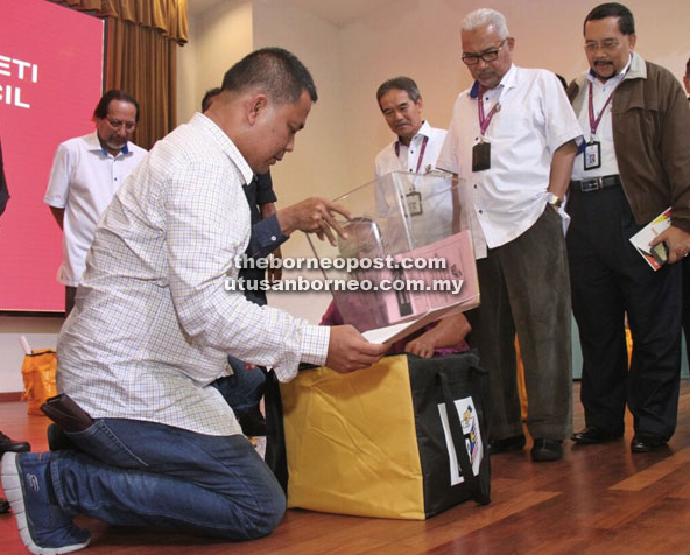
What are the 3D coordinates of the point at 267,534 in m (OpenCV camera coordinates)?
(-0.16, 0.51, 1.39)

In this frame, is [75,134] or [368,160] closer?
[75,134]

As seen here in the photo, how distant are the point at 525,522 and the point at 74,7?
15.9 ft

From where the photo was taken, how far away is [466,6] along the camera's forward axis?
218 inches

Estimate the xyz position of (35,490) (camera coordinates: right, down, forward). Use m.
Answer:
(-0.57, 0.39, 1.29)

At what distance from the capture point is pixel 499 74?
7.30ft

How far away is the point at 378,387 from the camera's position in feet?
4.90

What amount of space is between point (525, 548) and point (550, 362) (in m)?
1.01

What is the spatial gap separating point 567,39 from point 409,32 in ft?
4.79

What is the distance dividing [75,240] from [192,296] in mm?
1938

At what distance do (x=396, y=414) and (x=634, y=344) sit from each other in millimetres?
1294

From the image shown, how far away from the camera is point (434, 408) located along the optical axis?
1503mm

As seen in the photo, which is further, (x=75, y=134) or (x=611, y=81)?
(x=75, y=134)

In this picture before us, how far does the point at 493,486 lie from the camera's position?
5.71 feet

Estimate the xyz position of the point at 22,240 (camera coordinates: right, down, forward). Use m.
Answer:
(-2.13, -0.24, 4.59)

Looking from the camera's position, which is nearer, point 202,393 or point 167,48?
point 202,393

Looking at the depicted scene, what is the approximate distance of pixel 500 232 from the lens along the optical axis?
86.4 inches

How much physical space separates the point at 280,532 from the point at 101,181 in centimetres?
205

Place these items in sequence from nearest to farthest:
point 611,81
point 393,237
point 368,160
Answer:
1. point 393,237
2. point 611,81
3. point 368,160

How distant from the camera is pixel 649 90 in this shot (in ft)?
7.48

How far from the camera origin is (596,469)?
1.92 metres

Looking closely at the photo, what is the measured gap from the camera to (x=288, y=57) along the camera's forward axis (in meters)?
1.48

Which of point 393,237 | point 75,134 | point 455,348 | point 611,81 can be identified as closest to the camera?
point 393,237
